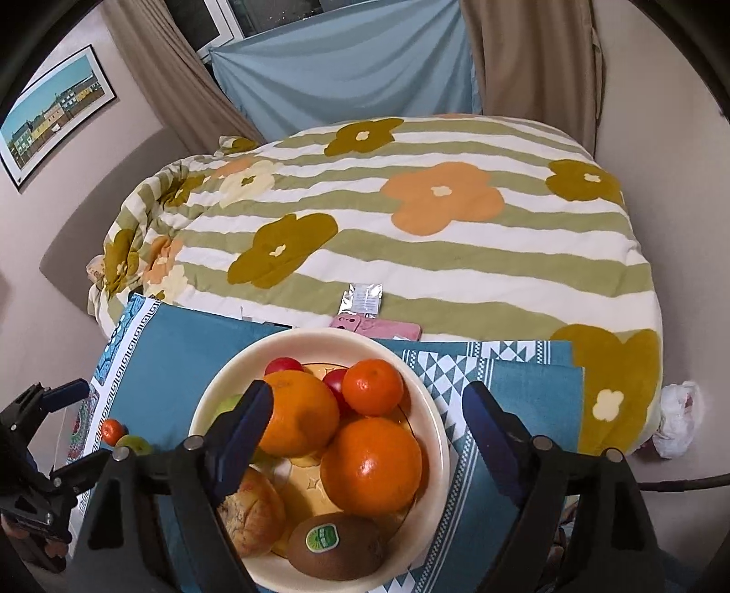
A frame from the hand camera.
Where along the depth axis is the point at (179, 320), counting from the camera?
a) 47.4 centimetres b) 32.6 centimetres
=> b
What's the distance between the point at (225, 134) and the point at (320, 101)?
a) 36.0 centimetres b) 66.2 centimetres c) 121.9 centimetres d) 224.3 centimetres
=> b
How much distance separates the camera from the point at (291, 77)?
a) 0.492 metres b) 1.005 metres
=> b
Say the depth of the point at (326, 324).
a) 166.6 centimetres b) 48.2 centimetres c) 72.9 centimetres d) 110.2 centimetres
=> b
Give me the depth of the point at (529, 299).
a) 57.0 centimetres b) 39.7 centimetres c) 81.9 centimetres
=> b
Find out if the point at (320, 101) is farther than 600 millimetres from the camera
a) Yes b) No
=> a
